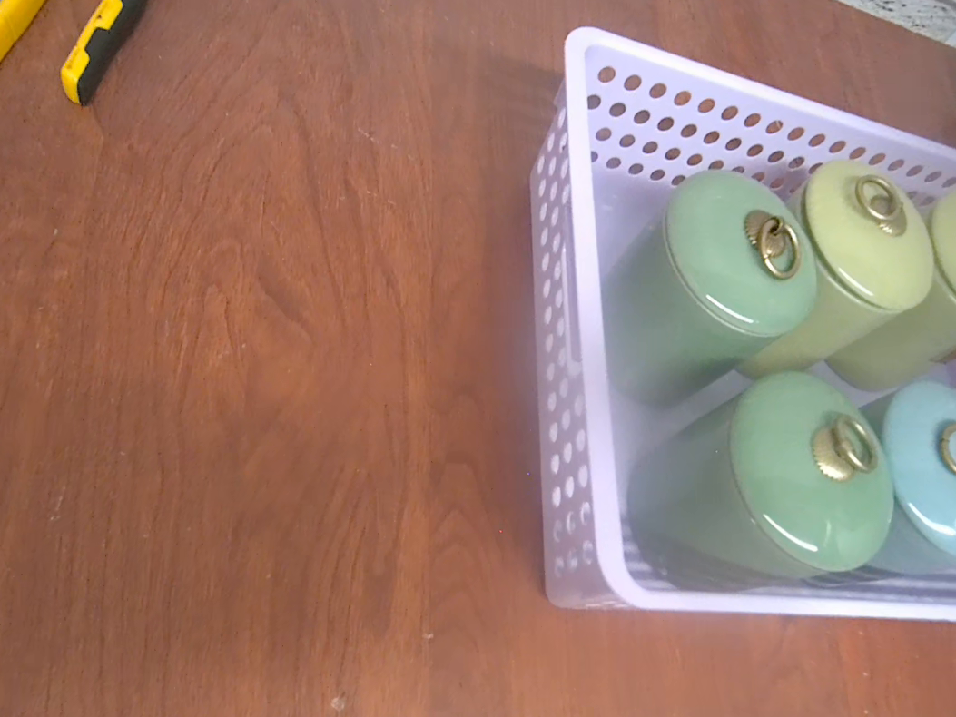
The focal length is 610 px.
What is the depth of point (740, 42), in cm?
46.9
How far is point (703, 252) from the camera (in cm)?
26.1
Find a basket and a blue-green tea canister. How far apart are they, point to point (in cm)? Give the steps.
Basket: at (658, 118), depth ≈ 34.1 cm
Blue-green tea canister: at (949, 451), depth ≈ 26.0 cm
Offset across the image ≈ 20.1 cm
Depth offset = 34.1 − 26.0 = 8.1 cm
Total distance = √(offset across the image² + depth offset²) = √(20.1² + 8.1²) = 21.7 cm
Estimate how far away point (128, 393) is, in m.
0.26
